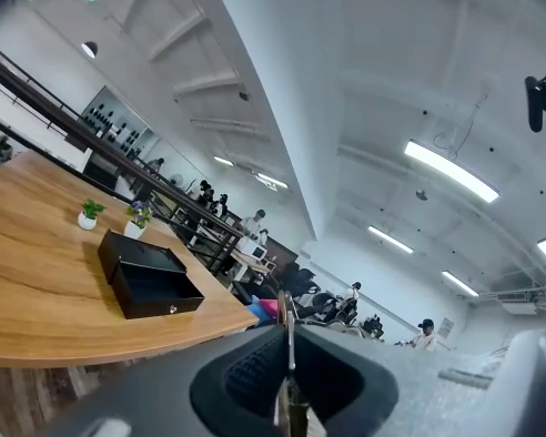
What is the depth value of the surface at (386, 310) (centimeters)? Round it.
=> Somewhere near 345 cm.
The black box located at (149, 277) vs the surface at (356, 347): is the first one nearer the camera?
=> nope
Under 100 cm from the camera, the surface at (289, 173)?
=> nope
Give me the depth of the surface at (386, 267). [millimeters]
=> 3905 mm or so.
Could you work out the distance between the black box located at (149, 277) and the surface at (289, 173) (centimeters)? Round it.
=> approx 232 cm
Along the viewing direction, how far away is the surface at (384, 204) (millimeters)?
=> 3362 mm, roughly.
